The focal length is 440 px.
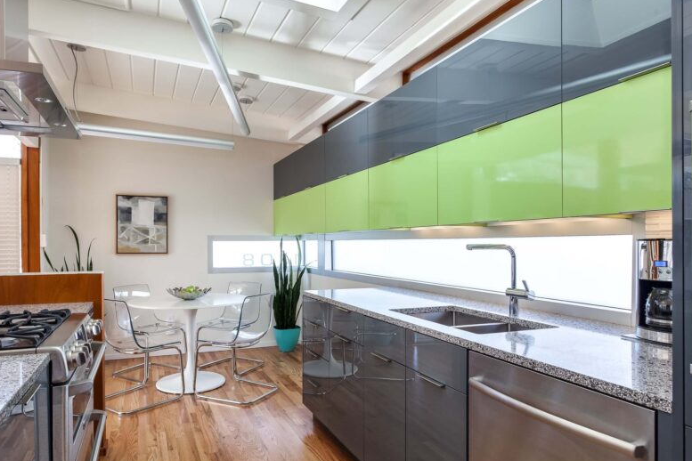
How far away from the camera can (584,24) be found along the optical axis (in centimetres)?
173

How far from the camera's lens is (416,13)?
266 cm

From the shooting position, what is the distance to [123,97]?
165 inches

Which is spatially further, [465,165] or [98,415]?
[465,165]

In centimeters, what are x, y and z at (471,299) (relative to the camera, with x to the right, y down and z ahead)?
(73, 42, 266)

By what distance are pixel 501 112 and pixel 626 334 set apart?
1.04m

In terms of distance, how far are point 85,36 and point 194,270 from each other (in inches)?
111

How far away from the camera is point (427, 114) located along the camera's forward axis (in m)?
2.54

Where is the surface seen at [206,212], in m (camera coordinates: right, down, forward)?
(-1.63, -0.21, 4.95)

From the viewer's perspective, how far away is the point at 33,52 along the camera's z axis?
121 inches

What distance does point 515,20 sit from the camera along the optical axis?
80.4 inches

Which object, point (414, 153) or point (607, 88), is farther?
point (414, 153)

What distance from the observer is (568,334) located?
5.48 ft

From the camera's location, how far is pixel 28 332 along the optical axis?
135cm

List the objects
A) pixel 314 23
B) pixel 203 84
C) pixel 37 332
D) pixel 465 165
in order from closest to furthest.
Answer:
1. pixel 37 332
2. pixel 465 165
3. pixel 314 23
4. pixel 203 84

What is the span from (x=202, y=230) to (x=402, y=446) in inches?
146

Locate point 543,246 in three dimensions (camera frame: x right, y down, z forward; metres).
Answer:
(1.01, 0.09, 2.37)

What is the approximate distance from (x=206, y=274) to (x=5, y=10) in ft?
11.9

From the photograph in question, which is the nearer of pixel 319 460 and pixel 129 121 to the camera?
pixel 319 460

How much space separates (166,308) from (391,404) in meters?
2.02

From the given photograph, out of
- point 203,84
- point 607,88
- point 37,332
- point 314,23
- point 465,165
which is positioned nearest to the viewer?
point 37,332

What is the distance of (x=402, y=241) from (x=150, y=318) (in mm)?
2835

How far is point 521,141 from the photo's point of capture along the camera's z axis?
1.96 m
